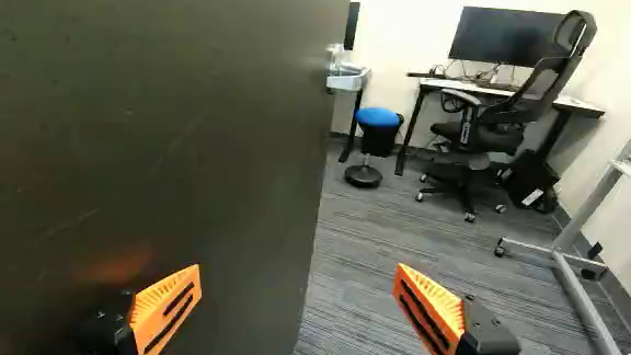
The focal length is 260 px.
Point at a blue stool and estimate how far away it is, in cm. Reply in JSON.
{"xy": [379, 123], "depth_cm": 182.4}
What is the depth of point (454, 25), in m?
2.189
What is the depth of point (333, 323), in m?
1.144
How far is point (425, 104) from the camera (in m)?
2.520
